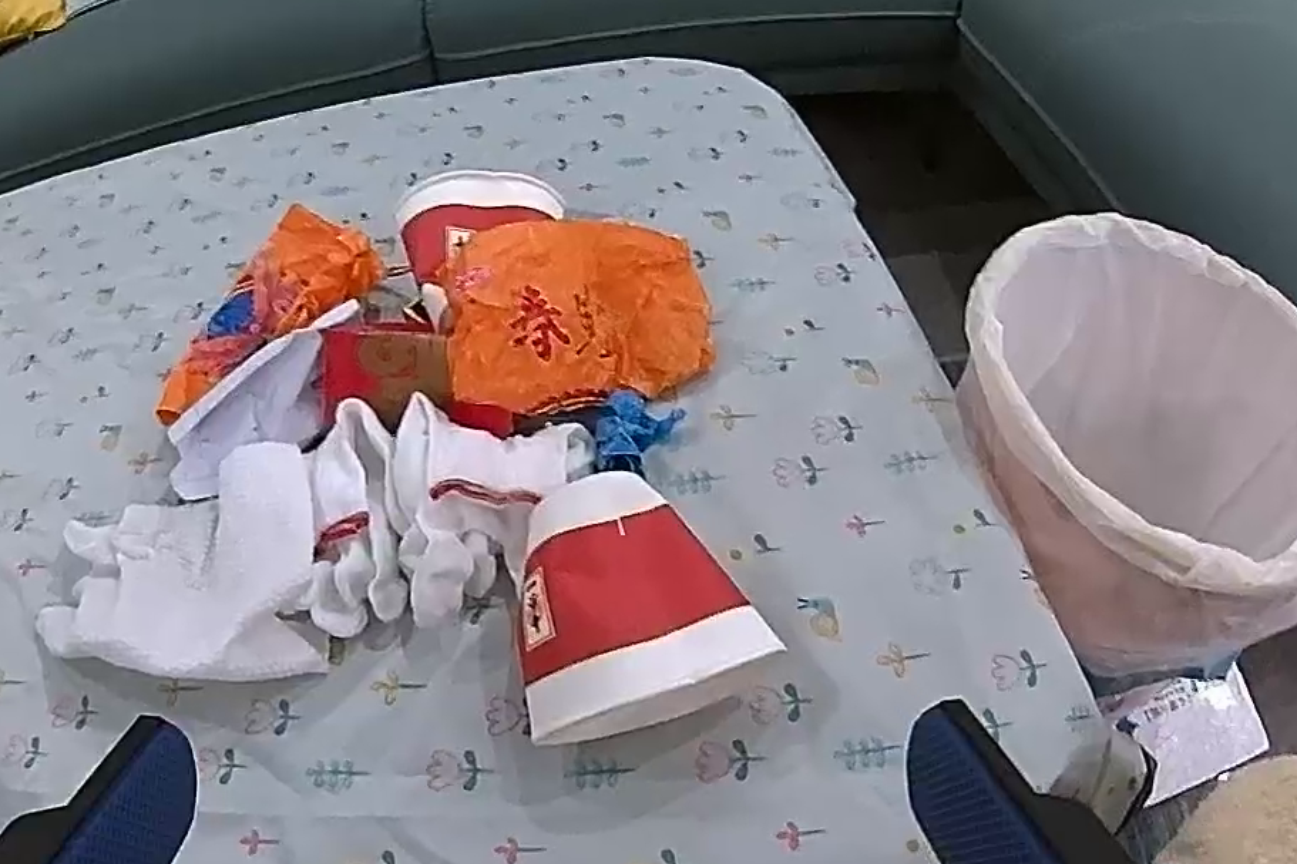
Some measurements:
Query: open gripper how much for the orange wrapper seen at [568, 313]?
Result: That'd be about 8.6cm.
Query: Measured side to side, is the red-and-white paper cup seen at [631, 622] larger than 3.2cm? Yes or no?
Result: Yes
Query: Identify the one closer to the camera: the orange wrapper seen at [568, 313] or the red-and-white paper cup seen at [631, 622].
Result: The red-and-white paper cup, by the look of it.
